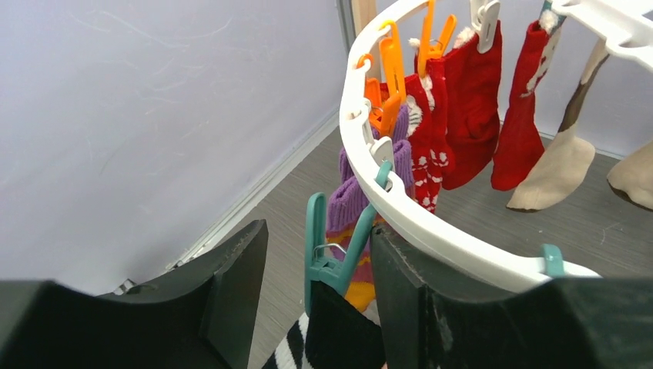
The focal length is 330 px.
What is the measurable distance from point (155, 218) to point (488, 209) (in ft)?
2.02

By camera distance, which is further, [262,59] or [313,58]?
[313,58]

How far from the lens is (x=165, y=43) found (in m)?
0.52

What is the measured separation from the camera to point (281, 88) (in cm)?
72.9

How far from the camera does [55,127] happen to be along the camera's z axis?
46.1 cm

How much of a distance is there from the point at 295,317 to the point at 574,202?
50.2cm

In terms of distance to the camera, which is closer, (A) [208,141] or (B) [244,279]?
(B) [244,279]

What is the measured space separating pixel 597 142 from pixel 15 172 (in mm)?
947

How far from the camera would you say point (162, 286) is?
0.250ft

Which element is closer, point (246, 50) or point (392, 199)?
point (392, 199)

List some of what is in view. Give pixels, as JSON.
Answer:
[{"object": "white oval plastic hanger", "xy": [416, 219]}, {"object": "teal plastic clip", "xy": [317, 250]}]

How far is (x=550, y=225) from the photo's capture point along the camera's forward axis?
1.760 ft

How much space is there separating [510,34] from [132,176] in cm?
70.3

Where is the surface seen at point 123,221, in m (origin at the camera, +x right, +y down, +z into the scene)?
(-0.356, 0.058, 0.592)

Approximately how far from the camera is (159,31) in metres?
0.51

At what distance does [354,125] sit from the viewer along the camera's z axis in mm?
173

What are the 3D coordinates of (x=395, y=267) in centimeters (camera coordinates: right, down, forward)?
(2.1, 2.3, 9.8)

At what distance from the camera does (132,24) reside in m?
0.48
